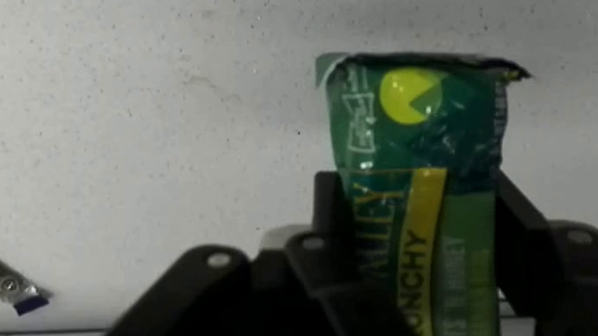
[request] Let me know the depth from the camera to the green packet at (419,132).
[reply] The depth is 142 millimetres.
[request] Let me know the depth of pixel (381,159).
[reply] The depth is 143 millimetres.
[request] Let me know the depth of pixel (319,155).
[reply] The depth is 561 millimetres.
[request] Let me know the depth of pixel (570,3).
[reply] The depth is 472 millimetres.
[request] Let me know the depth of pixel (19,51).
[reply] The depth is 478 millimetres.
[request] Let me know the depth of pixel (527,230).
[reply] The depth is 135 millimetres.
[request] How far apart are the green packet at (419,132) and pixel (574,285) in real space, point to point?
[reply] I'd say 50 millimetres.
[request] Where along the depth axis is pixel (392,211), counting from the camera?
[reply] About 145 millimetres from the camera.
